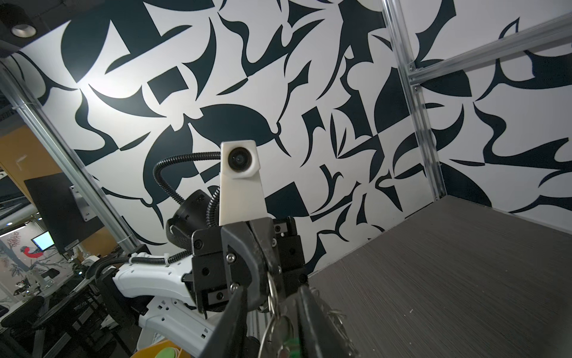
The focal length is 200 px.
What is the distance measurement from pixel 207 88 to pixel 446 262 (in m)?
0.784

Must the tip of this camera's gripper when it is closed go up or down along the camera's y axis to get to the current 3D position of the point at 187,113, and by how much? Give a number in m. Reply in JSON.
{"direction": "up", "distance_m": 0.240}

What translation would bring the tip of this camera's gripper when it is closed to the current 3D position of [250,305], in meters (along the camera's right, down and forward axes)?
(-0.012, 0.019, 0.026)

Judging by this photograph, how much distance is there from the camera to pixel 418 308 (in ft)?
1.491

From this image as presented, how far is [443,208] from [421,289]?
1.043 ft

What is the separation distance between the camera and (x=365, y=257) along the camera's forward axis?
25.39 inches

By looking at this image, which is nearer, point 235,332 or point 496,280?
point 235,332

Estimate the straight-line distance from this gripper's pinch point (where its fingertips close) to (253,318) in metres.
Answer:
0.646

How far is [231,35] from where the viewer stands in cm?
57.4

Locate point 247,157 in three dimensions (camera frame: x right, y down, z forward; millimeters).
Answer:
(-24, -20, 184)

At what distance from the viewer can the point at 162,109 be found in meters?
0.590

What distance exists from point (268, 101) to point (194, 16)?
0.951 feet

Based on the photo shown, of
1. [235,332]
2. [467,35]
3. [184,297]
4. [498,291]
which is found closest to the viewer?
[235,332]

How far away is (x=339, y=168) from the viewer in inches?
27.68

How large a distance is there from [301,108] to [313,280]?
0.529 meters

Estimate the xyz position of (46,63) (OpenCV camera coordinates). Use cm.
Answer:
(-60.5, -29.5, 53.5)

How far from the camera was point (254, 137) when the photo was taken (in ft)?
2.103

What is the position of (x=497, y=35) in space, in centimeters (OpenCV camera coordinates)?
(48.8, -29.6, 43.7)

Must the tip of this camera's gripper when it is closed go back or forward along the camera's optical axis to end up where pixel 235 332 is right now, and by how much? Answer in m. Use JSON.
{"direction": "back", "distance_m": 0.023}

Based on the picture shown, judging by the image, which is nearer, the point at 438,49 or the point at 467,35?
the point at 467,35

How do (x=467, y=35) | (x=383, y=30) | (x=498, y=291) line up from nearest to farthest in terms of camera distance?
(x=498, y=291)
(x=467, y=35)
(x=383, y=30)

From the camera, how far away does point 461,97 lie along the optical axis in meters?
0.547

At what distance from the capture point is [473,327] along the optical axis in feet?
1.263

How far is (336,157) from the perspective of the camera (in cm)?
69.3

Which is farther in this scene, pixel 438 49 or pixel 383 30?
pixel 383 30

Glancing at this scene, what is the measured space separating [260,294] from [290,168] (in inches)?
23.00

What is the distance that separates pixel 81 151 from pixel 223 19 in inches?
21.43
